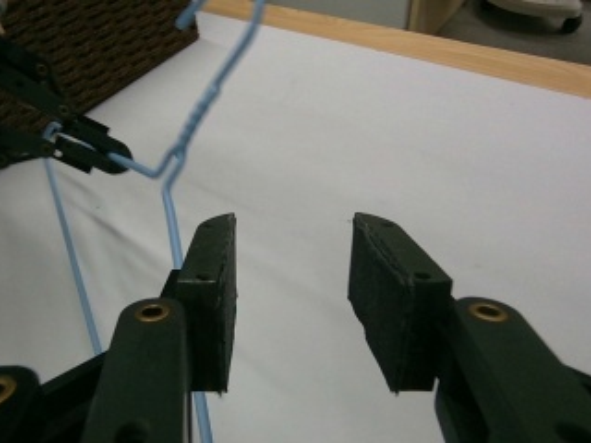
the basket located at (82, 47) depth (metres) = 0.383
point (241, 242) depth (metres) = 0.291
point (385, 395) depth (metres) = 0.217
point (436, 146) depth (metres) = 0.343
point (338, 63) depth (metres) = 0.440
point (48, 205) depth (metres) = 0.329
